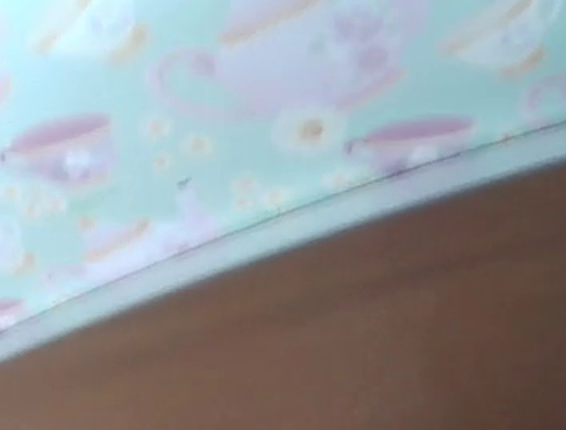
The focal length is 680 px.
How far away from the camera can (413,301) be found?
1.029 ft

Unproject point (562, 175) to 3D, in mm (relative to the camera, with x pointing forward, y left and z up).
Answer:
(313, -136, 23)

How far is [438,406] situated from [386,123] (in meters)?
0.148

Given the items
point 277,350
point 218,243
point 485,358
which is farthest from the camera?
point 218,243

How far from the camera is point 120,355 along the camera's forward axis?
0.378m

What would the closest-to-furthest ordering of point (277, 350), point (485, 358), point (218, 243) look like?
point (485, 358) → point (277, 350) → point (218, 243)

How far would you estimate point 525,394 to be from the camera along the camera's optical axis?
0.267 m

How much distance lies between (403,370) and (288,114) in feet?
0.456

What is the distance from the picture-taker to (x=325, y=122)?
1.136ft

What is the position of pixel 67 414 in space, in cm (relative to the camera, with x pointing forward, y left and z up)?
(37.6, 13.2, -11.3)

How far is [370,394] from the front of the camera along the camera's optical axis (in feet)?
0.981

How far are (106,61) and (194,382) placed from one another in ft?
0.558

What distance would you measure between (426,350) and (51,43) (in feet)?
0.742

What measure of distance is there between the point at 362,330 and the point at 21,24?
21.9cm

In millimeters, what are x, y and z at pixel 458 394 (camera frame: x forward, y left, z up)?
(280, -76, -78)

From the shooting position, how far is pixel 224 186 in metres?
0.383

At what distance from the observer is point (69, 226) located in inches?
15.92

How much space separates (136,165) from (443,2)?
18.3 cm

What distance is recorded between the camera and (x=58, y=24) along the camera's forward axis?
11.22 inches

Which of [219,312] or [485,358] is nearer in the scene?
[485,358]

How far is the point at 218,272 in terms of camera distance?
37.6 centimetres

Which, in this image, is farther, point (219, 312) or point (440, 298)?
point (219, 312)
